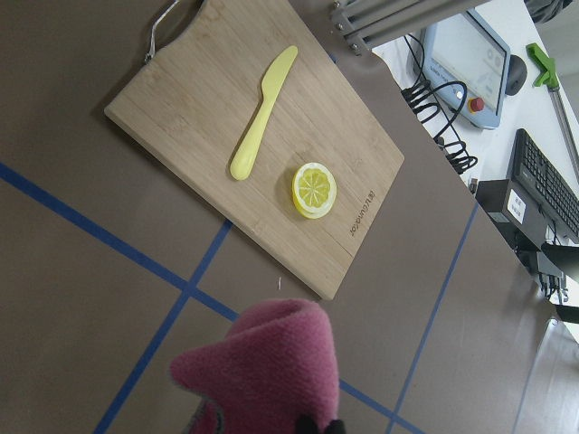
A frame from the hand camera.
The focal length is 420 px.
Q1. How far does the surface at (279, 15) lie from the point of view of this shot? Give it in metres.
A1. The surface at (279, 15) sits about 0.466 metres away.

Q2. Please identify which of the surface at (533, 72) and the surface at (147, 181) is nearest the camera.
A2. the surface at (147, 181)

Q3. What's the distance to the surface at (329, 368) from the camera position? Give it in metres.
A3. Its depth is about 0.156 metres.

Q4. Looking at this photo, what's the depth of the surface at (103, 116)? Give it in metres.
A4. 0.369 metres, roughly.

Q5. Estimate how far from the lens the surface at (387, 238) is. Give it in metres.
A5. 0.606 metres.

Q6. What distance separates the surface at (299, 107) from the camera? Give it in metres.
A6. About 0.484 metres.

